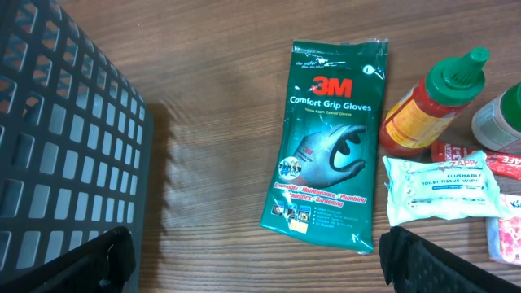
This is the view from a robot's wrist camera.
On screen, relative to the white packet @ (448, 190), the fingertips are lower.
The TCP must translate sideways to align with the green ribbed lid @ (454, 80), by 15.7 cm to the right.
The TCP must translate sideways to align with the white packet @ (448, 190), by 21.2 cm to the right.
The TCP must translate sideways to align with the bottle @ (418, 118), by 15.6 cm to the right.
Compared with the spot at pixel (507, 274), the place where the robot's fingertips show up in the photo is higher.
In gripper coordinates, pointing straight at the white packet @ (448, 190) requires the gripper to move down.
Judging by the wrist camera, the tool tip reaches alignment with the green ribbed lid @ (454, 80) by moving up.
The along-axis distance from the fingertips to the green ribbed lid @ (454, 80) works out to 14.4 cm.
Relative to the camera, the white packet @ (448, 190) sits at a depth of 29.7 cm.
